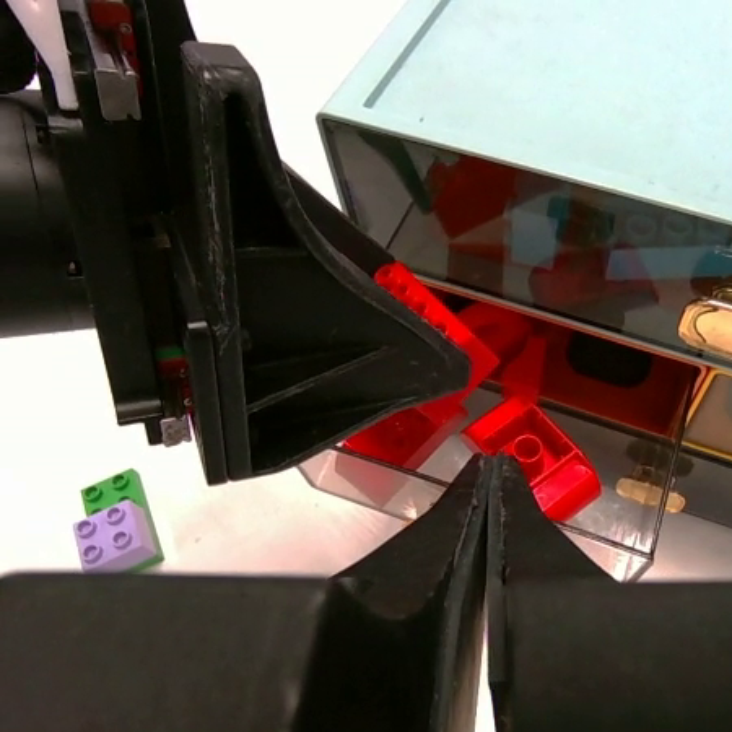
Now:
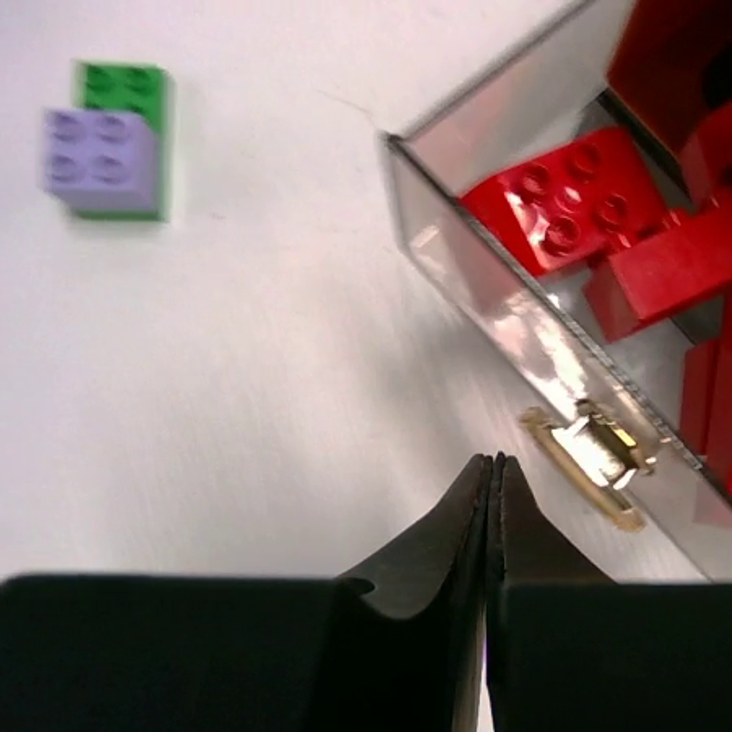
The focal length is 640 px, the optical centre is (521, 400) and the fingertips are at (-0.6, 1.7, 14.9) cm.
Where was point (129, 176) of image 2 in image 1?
[132, 538]
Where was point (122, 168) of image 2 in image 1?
[127, 535]
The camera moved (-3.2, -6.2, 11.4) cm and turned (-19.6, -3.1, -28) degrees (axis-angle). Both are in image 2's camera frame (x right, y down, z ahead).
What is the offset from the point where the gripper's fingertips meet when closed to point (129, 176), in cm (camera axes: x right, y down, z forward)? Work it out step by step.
Same point in image 1: (132, 538)
Lens distortion: small
Corrected for the turn = (132, 538) rotated by (19.6, 3.1, 28) degrees = (198, 133)
Shift in x = 198 − 129 = 69 px
Pixels from centre = 198 − 521 = -323 px
Depth = (focal length × move right − pixels from centre × move ahead) / shift = (640 × (-3.2) − (-323) × 11.4) / 69 = (-2048 − (-3682.2)) / 69 = 1634.2 / 69 = 23.7 cm
Right of the camera ≈ -14.8 cm
Down from the camera ≈ -8.4 cm
Offset = (right, down, depth) − fingertips = (-14.8, -8.4, 23.7) − (-0.6, 1.7, 14.9) = (-14.2, -10.1, 8.8) cm
Is that point where the fingertips would close? no
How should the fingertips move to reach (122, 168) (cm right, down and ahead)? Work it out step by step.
Same point in image 1: (127, 535)
Lens distortion: small
Corrected for the turn = (127, 535) rotated by (19.6, 3.1, 28) degrees = (195, 127)
Shift in x = 195 − 122 = 73 px
Pixels from centre = 195 − 521 = -326 px
Depth = (focal length × move right − pixels from centre × move ahead) / shift = (640 × (-3.2) − (-326) × 11.4) / 73 = (-2048 − (-3716.4)) / 73 = 1668.4 / 73 = 22.9 cm
Right of the camera ≈ -14.5 cm
Down from the camera ≈ -8.4 cm
Offset = (right, down, depth) − fingertips = (-14.5, -8.4, 22.9) − (-0.6, 1.7, 14.9) = (-13.9, -10.1, 8.0) cm
Is that point where the fingertips would close? no
